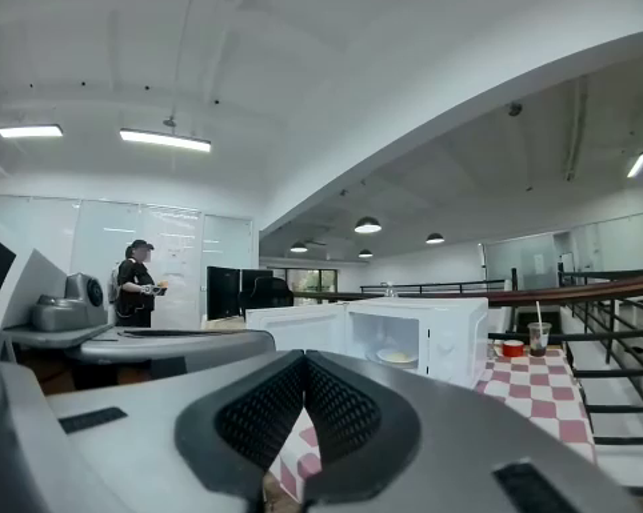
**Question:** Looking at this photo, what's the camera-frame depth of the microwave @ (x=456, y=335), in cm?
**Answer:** About 40.1 centimeters.

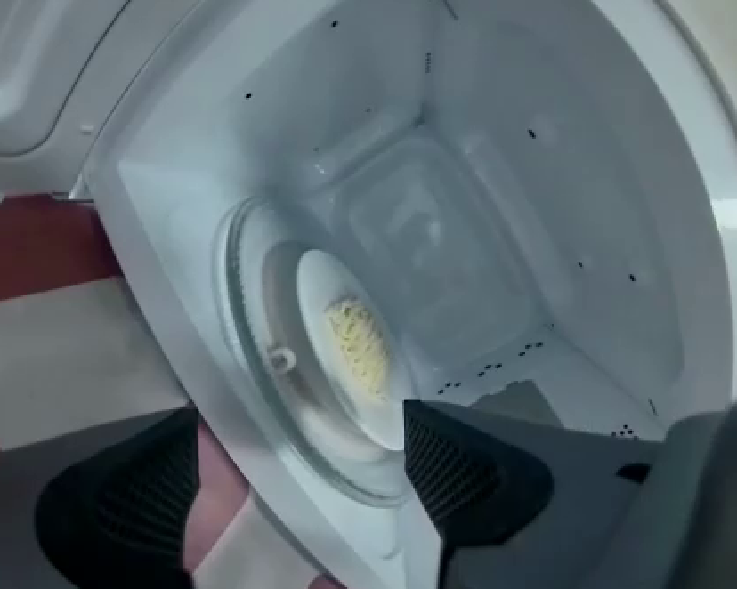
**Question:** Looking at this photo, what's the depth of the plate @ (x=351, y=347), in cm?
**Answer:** About 17.7 centimeters.

